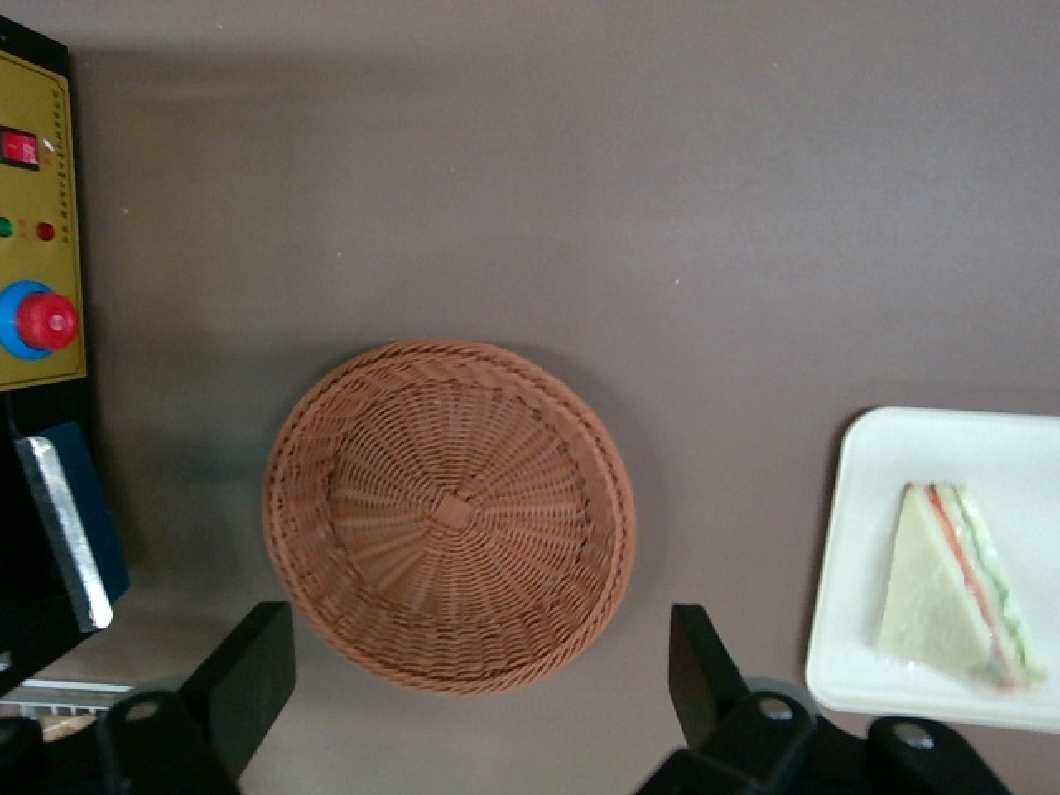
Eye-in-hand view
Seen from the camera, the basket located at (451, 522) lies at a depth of 535 millimeters.
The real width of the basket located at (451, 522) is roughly 288 millimeters.
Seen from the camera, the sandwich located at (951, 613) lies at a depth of 523 millimeters.
